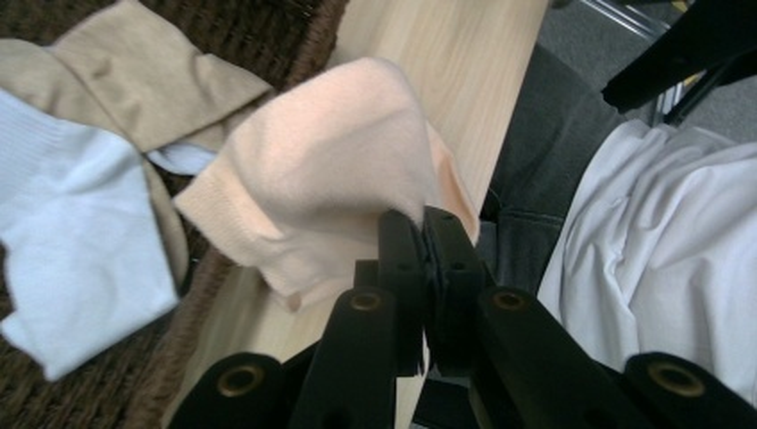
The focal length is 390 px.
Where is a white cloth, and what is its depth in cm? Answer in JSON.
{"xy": [88, 272], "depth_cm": 21.6}
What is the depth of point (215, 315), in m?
0.254
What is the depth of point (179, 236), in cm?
24.2
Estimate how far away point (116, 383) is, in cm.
23.1
